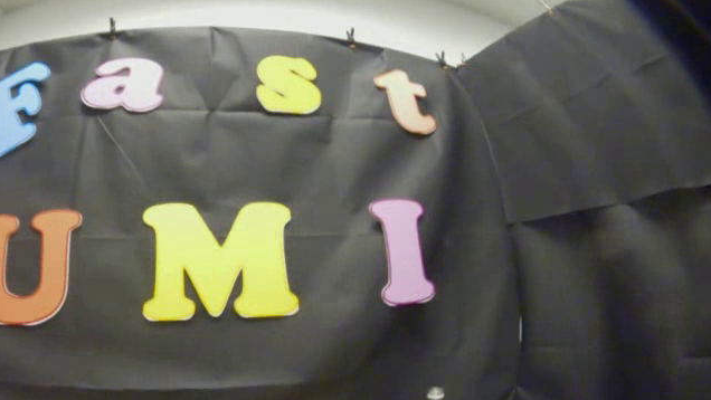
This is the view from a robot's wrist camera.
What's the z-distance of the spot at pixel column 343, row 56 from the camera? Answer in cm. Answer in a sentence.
The spot at pixel column 343, row 56 has a depth from the camera of 116.5 centimeters.
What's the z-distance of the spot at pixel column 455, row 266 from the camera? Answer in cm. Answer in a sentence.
The spot at pixel column 455, row 266 has a depth from the camera of 96.1 centimeters.
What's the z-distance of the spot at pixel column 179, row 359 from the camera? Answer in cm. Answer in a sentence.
The spot at pixel column 179, row 359 has a depth from the camera of 58.1 centimeters.
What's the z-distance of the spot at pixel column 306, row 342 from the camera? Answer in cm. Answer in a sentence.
The spot at pixel column 306, row 342 has a depth from the camera of 70.1 centimeters.
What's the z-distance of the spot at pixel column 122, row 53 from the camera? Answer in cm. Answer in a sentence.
The spot at pixel column 122, row 53 has a depth from the camera of 84.8 centimeters.
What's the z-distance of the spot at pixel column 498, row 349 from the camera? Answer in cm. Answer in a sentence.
The spot at pixel column 498, row 349 has a depth from the camera of 90.3 centimeters.
